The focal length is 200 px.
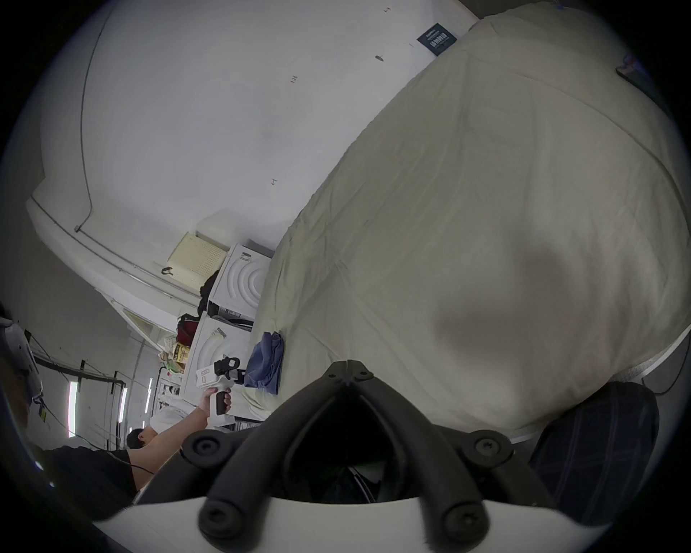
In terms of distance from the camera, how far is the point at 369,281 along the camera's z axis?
0.318 meters

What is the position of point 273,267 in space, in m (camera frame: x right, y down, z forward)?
(-0.454, -0.059, 1.229)

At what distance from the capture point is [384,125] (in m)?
0.589

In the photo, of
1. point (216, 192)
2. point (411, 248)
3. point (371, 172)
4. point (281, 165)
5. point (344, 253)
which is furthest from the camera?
point (216, 192)

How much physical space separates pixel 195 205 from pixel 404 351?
182.8 centimetres

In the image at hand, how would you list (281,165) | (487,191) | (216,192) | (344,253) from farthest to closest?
(216,192)
(281,165)
(344,253)
(487,191)

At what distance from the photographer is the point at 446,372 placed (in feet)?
0.531

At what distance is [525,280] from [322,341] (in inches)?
13.16

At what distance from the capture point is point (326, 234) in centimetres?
57.5

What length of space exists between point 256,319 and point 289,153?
3.267 ft

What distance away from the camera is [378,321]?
10.58 inches

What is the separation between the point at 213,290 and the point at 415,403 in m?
1.406

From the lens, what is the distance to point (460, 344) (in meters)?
0.161

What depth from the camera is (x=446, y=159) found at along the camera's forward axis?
0.257 metres

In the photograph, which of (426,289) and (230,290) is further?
(230,290)

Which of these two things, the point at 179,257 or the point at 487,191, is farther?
the point at 179,257

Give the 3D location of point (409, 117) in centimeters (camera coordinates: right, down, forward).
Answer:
(17.4, -43.2, 42.8)

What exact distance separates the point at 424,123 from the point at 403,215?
264 millimetres

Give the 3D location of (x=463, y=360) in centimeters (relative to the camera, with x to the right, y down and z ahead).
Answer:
(10.5, 7.5, 15.3)

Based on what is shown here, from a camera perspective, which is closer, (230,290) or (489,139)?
(489,139)

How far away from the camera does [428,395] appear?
16.7 centimetres

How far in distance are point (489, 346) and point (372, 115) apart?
115.7cm

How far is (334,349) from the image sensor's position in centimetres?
33.0
